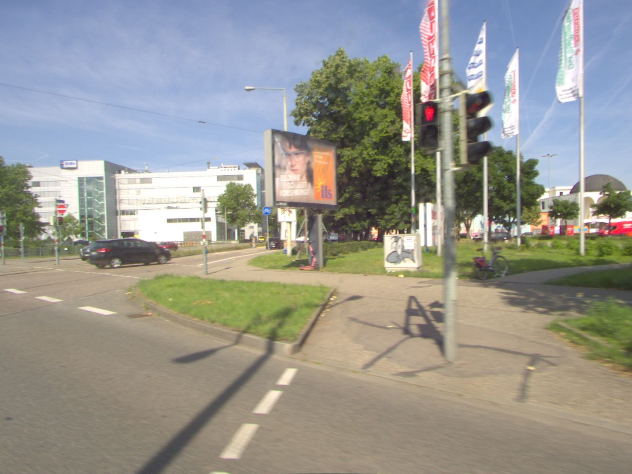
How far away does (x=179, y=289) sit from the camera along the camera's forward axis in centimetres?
1036

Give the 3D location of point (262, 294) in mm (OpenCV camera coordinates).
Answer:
(-1241, 1273, 9018)

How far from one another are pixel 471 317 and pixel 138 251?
798 inches

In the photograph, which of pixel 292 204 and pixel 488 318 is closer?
pixel 488 318

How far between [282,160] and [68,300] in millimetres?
8293

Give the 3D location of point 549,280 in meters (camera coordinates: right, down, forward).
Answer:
(6.73, 1.20, 10.94)

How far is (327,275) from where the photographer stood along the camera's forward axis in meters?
13.9

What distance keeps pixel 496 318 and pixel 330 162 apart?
11665 mm

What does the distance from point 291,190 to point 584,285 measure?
10.2 meters

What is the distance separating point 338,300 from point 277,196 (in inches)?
277

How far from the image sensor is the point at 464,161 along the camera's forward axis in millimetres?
4440

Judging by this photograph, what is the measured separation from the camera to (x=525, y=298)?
855 centimetres

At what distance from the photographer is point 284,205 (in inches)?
592

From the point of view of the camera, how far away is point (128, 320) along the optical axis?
7.74 metres

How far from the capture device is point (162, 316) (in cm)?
796

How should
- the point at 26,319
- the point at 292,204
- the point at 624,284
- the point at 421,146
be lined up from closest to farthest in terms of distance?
the point at 421,146, the point at 26,319, the point at 624,284, the point at 292,204

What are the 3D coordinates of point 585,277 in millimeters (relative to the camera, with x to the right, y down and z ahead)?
(7384, 1061, 10352)

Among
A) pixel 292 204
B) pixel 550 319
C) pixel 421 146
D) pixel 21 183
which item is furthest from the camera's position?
pixel 21 183

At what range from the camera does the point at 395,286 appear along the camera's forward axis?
35.5ft

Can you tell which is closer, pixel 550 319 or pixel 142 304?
pixel 550 319

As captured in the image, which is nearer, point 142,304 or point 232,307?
point 232,307

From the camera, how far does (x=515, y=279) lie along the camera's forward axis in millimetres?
11497

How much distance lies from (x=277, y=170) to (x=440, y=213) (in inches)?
299
